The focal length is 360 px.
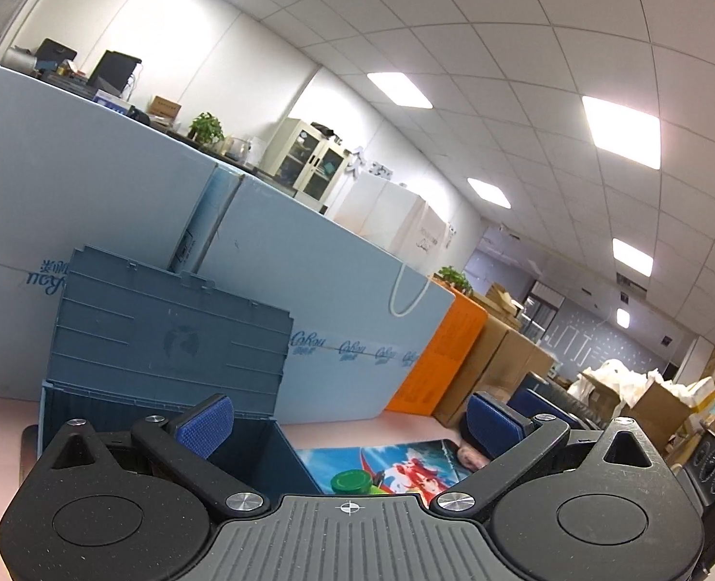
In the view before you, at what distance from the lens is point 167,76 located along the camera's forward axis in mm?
2741

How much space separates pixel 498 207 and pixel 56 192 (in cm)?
565.2

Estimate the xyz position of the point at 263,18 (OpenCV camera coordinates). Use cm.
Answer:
(-95.5, -285.4, 287.0)

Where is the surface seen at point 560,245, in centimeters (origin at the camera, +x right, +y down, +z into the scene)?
(313.6, -73.1, 492.3)

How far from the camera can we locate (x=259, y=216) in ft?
0.988

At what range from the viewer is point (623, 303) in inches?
187.05

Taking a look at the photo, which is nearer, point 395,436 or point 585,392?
point 395,436

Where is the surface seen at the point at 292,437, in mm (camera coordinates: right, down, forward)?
(-88, 198, 452)

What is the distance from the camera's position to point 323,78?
3.712m

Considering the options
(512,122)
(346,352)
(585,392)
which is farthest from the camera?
(512,122)

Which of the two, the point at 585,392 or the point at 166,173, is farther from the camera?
the point at 585,392

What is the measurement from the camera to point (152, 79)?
266.4 cm

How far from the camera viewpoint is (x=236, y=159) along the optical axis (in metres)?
3.451

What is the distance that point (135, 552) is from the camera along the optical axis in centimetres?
3.8

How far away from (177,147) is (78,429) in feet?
0.777

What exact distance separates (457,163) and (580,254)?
7.561 ft

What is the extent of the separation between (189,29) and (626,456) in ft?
13.421

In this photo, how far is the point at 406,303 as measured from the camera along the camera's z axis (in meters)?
0.520

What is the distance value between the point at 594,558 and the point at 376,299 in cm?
43.1

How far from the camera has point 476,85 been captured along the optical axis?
2515 mm

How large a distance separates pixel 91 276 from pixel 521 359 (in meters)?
0.892

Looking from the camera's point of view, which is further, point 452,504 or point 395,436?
point 395,436

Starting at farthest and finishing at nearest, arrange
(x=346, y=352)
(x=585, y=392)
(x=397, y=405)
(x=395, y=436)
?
1. (x=585, y=392)
2. (x=397, y=405)
3. (x=395, y=436)
4. (x=346, y=352)
